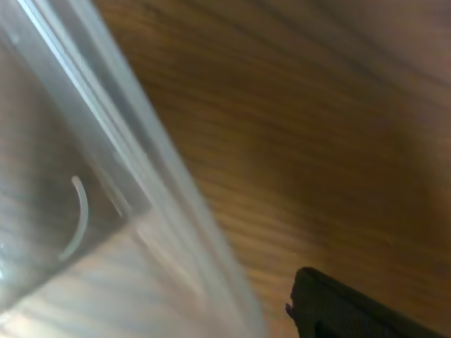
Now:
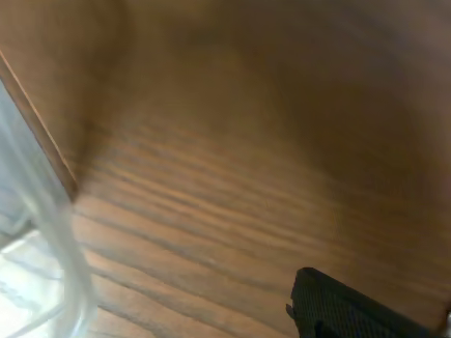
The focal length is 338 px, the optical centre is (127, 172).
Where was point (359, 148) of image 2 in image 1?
[404, 198]
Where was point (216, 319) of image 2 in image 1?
out of view
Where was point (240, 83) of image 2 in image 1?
[275, 134]
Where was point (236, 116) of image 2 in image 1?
[273, 170]
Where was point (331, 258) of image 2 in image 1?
hidden
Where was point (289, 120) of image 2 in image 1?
[329, 171]
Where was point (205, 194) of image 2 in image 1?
[242, 256]
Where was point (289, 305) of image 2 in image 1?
on the gripper
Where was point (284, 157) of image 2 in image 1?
[325, 211]
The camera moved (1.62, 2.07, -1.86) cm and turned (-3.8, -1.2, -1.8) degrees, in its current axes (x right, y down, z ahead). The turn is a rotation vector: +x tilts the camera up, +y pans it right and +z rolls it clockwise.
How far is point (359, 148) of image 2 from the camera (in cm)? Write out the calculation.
Same point in image 1: (404, 198)
Lens distortion: small
Without the rotation = (404, 198) rotated by (3.8, 1.2, 1.8) degrees = (414, 185)
Shift in x = 414 − 359 = 55 px
Pixels from centre = 414 − 127 = 287 px
Depth = (focal length × move right − pixels from centre × move ahead) / shift = (338 × 1.62 − 287 × (-1.86)) / 55 = (547.56 − (-533.82)) / 55 = 1081.38 / 55 = 19.7 cm
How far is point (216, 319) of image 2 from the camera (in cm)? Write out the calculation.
Same point in image 1: out of view, so can't triangulate
Depth ≈ 20.1 cm
